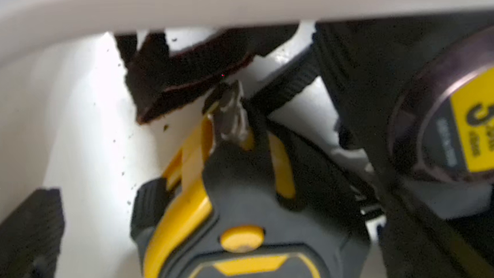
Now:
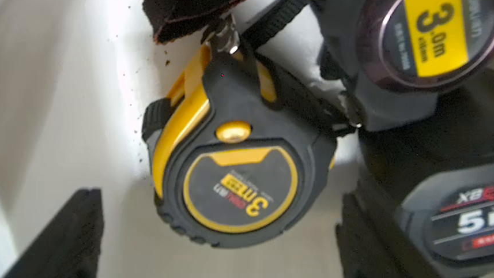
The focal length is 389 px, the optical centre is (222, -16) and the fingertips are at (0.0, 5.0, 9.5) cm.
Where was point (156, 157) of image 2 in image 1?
[148, 260]
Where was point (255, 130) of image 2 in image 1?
[269, 234]
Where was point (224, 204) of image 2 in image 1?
out of view
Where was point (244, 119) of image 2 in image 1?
[255, 223]
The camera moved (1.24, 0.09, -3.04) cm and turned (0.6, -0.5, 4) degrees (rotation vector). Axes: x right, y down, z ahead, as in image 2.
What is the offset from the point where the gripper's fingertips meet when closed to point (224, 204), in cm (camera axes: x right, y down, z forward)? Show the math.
Same point in image 1: out of view, so can't triangulate
Depth by eye ~ 12.9 cm
Right of the camera ~ 0.1 cm
Down from the camera ~ 6.8 cm
Offset = (right, down, depth) - fingertips = (0.1, 6.8, 12.9) - (0.0, 5.0, 9.5) = (0.1, 1.8, 3.4) cm
Between the fingers? no
